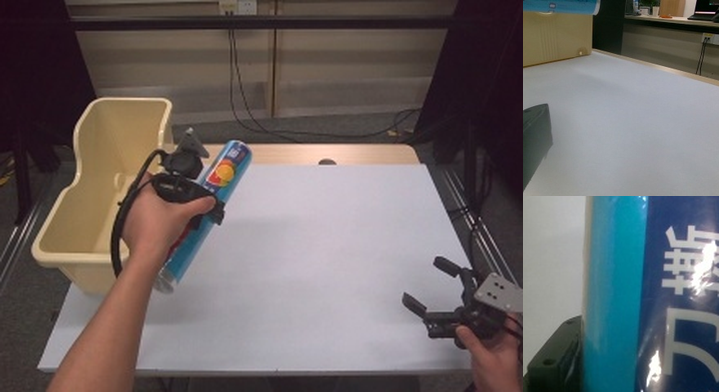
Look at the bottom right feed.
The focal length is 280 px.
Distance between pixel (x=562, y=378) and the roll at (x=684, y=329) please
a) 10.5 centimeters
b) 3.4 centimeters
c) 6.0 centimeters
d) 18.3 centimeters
b
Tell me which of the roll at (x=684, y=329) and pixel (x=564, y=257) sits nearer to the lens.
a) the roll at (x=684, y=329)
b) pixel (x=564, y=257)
a
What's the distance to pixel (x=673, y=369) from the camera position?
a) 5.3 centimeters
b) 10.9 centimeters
a
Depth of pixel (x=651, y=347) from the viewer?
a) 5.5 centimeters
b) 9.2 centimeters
a
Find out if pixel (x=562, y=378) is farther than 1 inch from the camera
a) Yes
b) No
a
